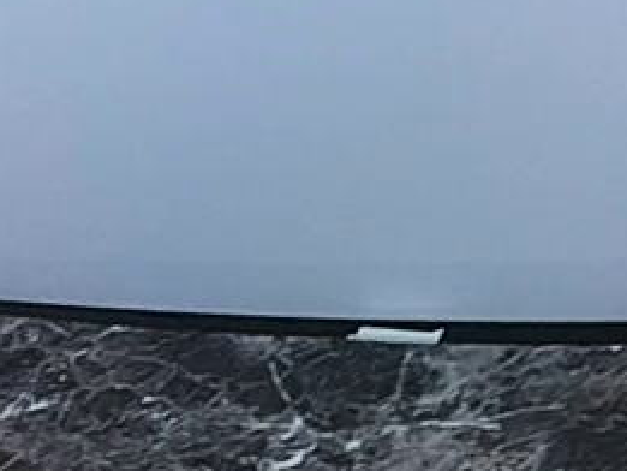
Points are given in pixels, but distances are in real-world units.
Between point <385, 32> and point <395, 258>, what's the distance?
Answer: The distance is about 16.0 centimetres.
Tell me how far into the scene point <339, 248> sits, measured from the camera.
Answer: Close to 54.5 centimetres.
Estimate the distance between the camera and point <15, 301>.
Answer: Its depth is about 74.3 centimetres.
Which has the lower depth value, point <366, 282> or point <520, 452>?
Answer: Point <520, 452> is closest.
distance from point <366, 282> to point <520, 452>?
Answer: 17.2 centimetres or so.
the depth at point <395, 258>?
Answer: Close to 53.1 centimetres.
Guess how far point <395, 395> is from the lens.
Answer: Around 49.0 centimetres.
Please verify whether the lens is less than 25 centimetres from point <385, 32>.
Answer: No.
